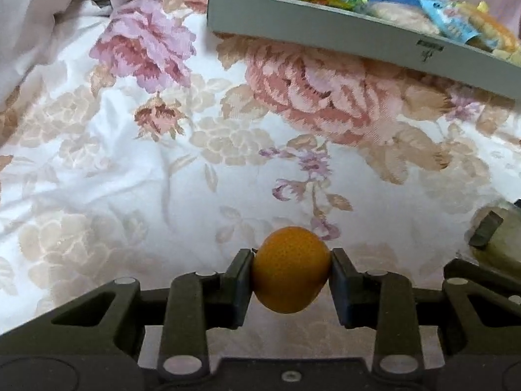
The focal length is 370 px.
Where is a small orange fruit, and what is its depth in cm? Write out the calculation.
Pixel: (290, 269)
Edges: (255, 297), (323, 242)
Size in the image = √((323 − 255)² + (297 − 242)²) = 87 px
Actual size ≈ 3.3 cm
Distance = focal length × actual size / size in the image = 370 × 3.3 / 87 = 14.0 cm
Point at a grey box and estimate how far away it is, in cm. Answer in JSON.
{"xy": [376, 37], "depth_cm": 27.4}
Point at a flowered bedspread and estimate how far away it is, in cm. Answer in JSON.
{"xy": [169, 146], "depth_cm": 26.1}
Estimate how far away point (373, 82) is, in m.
0.327
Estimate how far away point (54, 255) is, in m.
0.163
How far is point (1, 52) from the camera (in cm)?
20.6
